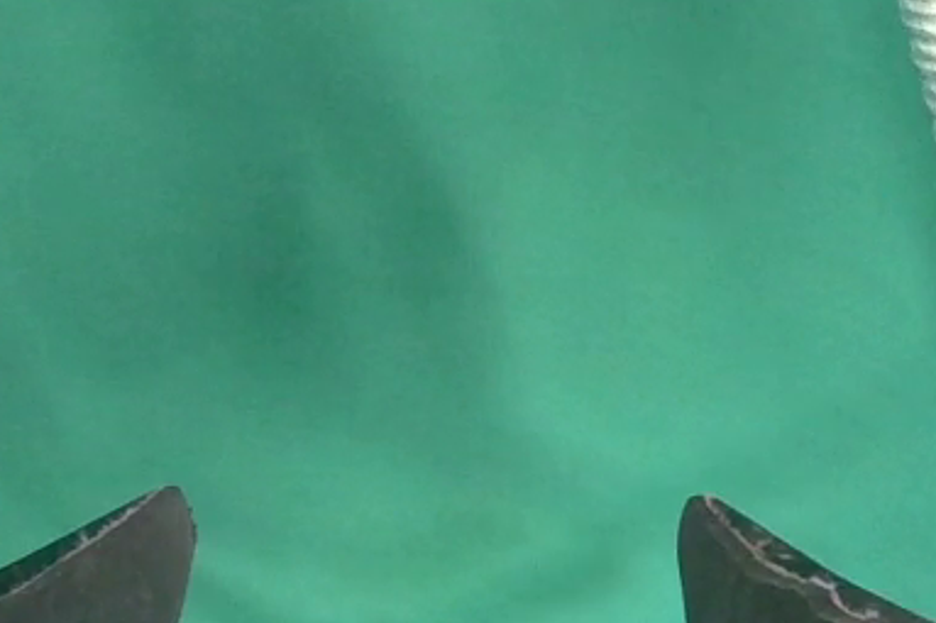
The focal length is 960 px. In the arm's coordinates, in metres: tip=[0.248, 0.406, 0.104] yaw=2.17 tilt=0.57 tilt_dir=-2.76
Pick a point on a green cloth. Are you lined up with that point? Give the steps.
Green cloth: at (441, 186)
Where the gripper would land: (397, 358)
Offset right in the picture: about 0.011 m
Offset up in the picture: about 0.041 m
Picture right, in the arm's axes = (cos(yaw), sin(yaw)) = (cos(2.17), sin(2.17)) = (-0.564, 0.826)
Picture up, in the arm's axes = (-sin(yaw), cos(yaw)) = (-0.826, -0.564)
Move = offset right * picture right + offset up * picture up = 0.011 * (-0.564, 0.826) + 0.041 * (-0.826, -0.564) = (-0.040, -0.014) m
New position = tip + move = (0.248, 0.406) + (-0.040, -0.014) = (0.208, 0.392) m
Distance to move = sqrt((-0.040)^2 + (-0.014)^2) = 0.042 m
Lined up (within 0.02 m)? 0.042 >= 0.02, so no
